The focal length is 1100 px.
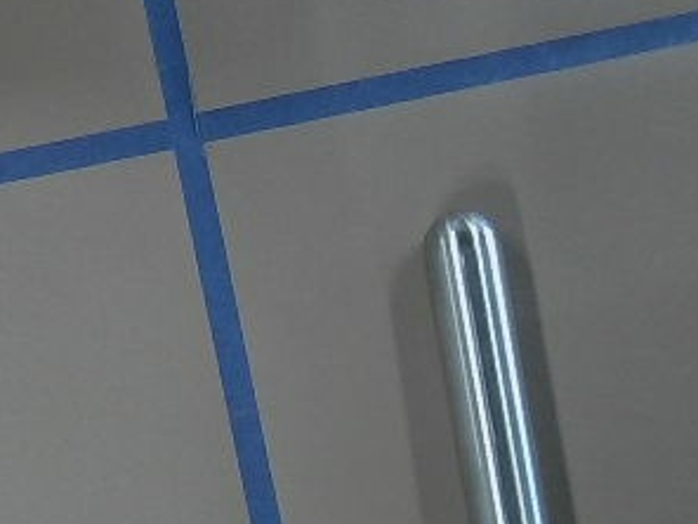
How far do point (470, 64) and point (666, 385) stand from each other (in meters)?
0.122

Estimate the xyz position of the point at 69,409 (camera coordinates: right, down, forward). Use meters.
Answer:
(-0.090, 0.047, 0.346)

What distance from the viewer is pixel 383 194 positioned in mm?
362

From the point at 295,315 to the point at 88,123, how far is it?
0.091 meters

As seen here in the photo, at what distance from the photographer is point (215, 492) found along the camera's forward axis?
34.9 cm

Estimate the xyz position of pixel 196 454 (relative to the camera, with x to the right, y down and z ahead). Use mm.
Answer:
(-49, 62, 349)

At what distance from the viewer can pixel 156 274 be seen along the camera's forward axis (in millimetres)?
353

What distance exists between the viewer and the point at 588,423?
1.188 ft

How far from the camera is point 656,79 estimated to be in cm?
37.3

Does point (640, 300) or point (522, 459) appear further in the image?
point (640, 300)

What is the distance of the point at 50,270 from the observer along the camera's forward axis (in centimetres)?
34.9

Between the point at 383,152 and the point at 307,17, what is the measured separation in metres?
0.049

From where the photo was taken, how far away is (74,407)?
0.346m

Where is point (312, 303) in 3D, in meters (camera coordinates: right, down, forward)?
(-0.012, 0.013, 0.357)

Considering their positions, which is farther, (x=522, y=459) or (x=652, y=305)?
(x=652, y=305)

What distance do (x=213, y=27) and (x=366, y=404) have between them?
13.1 cm

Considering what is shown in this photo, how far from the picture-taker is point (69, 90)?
0.355 meters

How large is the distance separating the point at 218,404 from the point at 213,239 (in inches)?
2.11

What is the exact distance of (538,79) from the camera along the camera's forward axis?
37.0 cm

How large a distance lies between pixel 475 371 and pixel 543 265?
4.5 centimetres

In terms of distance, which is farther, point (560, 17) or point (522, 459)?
point (560, 17)
